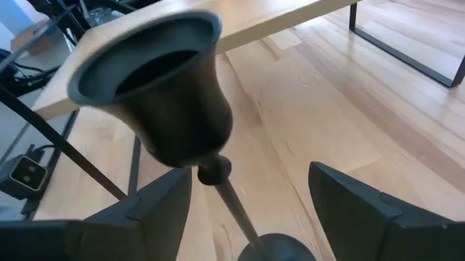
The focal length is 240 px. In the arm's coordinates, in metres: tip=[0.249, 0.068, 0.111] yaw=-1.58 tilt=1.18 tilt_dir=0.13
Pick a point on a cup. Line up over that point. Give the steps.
Cup: pixel (157, 86)
Where the gripper would land: (289, 257)
Error right in the picture ≈ -0.001 m
Error up in the picture ≈ -0.034 m (measured in the arm's xy plane; from this camera angle, the point appears above the landing spot)
Picture right, in the arm's axes = (cos(yaw), sin(yaw)) = (cos(-1.58), sin(-1.58)) = (-0.009, -1.000)
Picture up, in the arm's axes = (-sin(yaw), cos(yaw)) = (1.000, -0.009)
Move = error right × picture right + error up × picture up = -0.001 × (-0.009, -1.000) + (-0.034) × (1.000, -0.009) = (-0.034, 0.001) m
Target = tip + move = (0.249, 0.068) + (-0.034, 0.001) = (0.215, 0.069) m
Distance to move = √((-0.034)² + 0.001²) = 0.034 m
Lined up before the move (within 0.02 m)? 0.034 ≥ 0.02, so no
